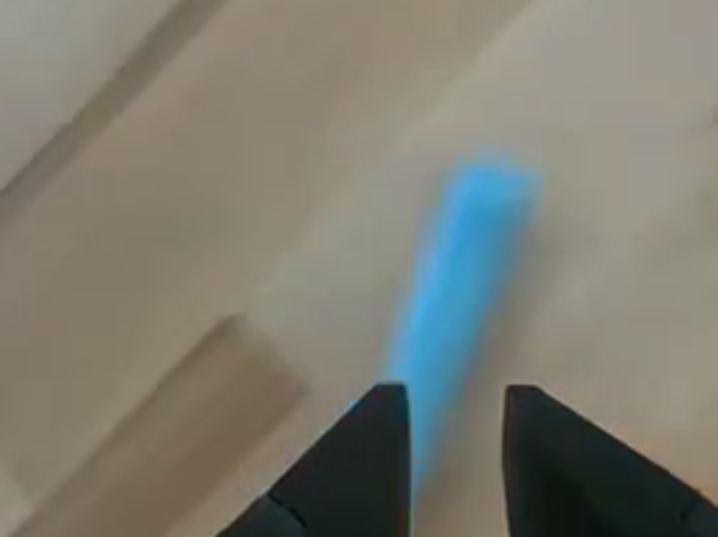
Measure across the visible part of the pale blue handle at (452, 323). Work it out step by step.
True size ≈ 1.6 cm
Endpoints: (407, 306), (482, 335)
Size in pixels = √((482 - 407)² + (335 - 306)²) = 80 px
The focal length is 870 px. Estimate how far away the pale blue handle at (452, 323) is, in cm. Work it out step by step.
Distance = focal length × true size / size in pixels = 870 × 1.6 / 80 = 17.4 cm
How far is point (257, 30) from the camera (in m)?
0.178
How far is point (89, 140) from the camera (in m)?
0.176
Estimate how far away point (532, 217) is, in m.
0.177
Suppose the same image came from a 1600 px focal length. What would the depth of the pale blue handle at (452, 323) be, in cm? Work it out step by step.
Distance = focal length × true size / size in pixels = 1600 × 1.6 / 80 = 32.0 cm
